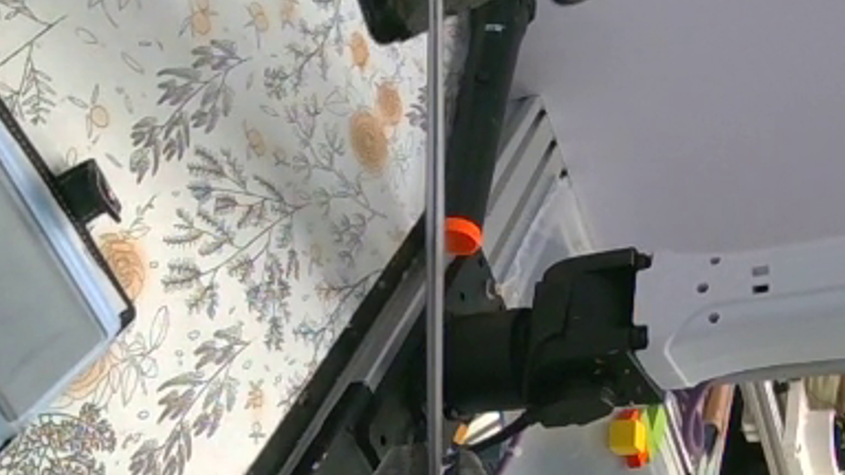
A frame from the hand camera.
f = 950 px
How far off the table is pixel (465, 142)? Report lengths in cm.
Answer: 1.9 cm
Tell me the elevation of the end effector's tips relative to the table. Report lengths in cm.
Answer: 22.9 cm
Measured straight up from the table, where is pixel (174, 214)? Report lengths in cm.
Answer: 0.0 cm
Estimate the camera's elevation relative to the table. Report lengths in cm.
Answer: 30.6 cm
